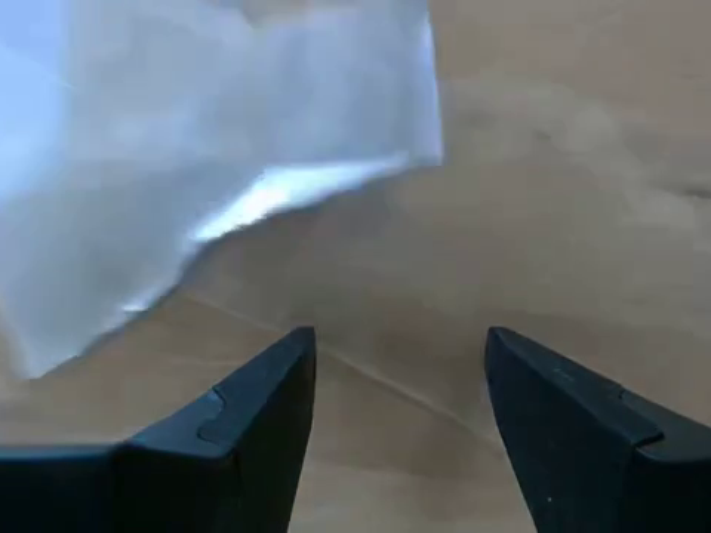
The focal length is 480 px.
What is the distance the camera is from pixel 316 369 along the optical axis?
0.351ft

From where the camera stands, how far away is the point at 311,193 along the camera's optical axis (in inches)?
4.07

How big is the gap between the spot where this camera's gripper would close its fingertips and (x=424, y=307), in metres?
0.010

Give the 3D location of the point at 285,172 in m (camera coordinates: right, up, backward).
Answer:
(-0.015, 0.020, -0.102)

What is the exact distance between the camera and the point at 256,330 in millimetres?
113

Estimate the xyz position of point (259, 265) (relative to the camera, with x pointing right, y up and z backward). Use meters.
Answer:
(-0.022, 0.000, -0.109)

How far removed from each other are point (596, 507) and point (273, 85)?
93 millimetres

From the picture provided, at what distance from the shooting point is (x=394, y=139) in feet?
0.334

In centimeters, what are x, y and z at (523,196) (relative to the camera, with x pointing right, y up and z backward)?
(3.8, 1.6, -10.7)

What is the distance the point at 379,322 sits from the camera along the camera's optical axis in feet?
0.369

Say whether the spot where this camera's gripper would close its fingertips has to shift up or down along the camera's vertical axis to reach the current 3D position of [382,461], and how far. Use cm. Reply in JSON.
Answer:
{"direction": "down", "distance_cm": 3.0}

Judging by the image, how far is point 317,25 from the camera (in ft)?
0.317

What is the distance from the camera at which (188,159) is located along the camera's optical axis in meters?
0.101

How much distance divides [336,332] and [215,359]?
0.029m

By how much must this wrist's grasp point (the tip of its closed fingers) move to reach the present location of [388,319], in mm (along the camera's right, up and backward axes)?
(-4, 6, -3)

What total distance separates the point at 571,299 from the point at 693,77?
0.054 meters

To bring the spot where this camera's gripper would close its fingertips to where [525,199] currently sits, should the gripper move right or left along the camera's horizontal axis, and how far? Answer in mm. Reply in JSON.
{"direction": "right", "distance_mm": 26}

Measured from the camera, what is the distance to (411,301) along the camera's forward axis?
111 mm

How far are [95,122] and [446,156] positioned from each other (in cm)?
7.4

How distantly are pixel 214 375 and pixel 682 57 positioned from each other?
0.414 feet

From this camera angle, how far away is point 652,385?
0.382 feet

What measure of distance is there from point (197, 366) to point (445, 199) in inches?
2.74
